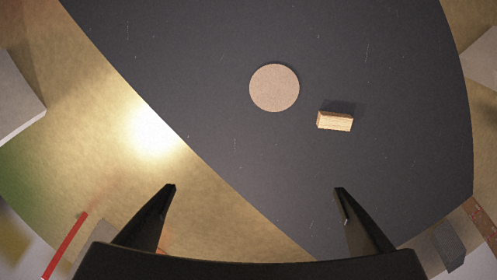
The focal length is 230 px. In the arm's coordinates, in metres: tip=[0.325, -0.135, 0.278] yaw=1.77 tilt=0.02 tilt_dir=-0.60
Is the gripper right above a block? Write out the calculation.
Block: pixel (334, 120)
Spot straight below the gripper: (258, 80)
Error right in the image ≈ 0.144 m
Error up in the image ≈ -0.065 m
Image right, in the arm's axes = (cos(yaw), sin(yaw)) = (cos(1.77), sin(1.77)) = (-0.198, 0.980)
Image up, in the arm's axes = (-sin(yaw), cos(yaw)) = (-0.980, -0.198)
Move = error right × image right + error up × image up = 0.144 × (-0.198, 0.980) + (-0.065) × (-0.980, -0.198) = (0.035, 0.154) m
New position = tip + move = (0.325, -0.135) + (0.035, 0.154) = (0.360, 0.019) m
Length of the move = √(0.035² + 0.154²) = 0.158 m
Lined up (within 0.02 m)? 0.158 ≥ 0.02, so no
